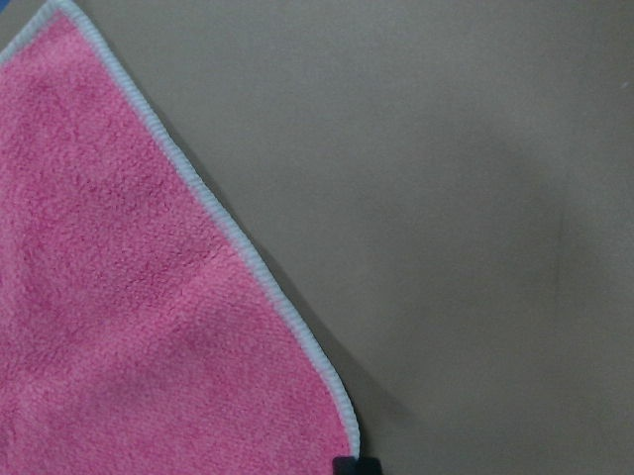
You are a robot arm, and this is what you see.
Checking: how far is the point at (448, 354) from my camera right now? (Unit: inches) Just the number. 6.5
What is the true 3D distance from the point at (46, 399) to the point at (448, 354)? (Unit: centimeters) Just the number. 16.6
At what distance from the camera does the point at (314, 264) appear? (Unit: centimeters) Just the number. 17.3
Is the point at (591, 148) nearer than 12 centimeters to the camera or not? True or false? False
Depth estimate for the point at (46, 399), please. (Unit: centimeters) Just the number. 19.2
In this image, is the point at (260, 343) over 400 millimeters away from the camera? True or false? False
